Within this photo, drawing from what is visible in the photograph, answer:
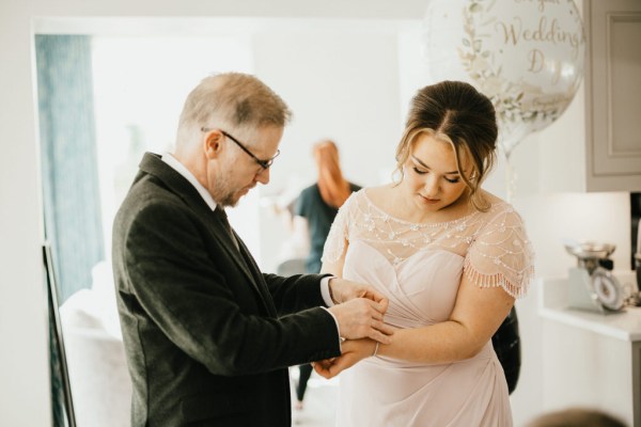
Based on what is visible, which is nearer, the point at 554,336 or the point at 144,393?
the point at 144,393

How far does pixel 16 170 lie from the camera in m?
2.71

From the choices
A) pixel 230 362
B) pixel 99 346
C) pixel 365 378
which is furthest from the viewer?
pixel 99 346

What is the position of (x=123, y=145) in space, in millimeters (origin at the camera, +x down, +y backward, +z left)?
(-616, -6316, 1789)

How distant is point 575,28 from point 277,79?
5.07m

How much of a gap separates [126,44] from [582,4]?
450cm

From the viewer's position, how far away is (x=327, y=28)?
122 inches

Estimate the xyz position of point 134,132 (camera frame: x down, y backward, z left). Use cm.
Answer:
(-74, -636, 170)

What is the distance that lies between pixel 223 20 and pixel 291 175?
4123 mm

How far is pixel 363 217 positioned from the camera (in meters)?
1.90

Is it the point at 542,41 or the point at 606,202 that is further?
the point at 606,202

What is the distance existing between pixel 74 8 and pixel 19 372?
1448 millimetres

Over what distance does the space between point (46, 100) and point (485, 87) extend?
4644mm

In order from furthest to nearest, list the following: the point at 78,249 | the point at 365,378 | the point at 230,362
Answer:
the point at 78,249, the point at 365,378, the point at 230,362

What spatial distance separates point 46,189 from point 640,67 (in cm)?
466

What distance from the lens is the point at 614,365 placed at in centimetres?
278

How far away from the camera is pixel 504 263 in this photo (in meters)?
1.69

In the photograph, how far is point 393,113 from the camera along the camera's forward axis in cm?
721

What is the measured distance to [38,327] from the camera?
2.74m

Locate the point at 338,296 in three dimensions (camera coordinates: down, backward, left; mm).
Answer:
(203, -1704, -43)

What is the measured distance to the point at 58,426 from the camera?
2910 millimetres

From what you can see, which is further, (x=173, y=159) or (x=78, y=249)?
(x=78, y=249)

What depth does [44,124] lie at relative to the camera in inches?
229
